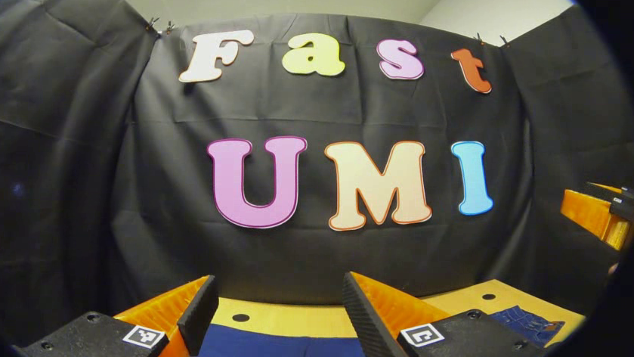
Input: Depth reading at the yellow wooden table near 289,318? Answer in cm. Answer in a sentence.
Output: The camera sees the yellow wooden table near 289,318 at a depth of 62.7 cm.
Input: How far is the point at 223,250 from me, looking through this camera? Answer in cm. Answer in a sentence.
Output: From where the picture was taken, the point at 223,250 is about 62.6 cm away.
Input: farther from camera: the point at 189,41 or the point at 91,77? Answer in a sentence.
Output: Given the point at 189,41 and the point at 91,77, the farther one from the lens is the point at 189,41.
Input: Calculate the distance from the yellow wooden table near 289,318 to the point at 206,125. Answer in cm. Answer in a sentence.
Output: Between the yellow wooden table near 289,318 and the point at 206,125, the distance is 71.5 cm.
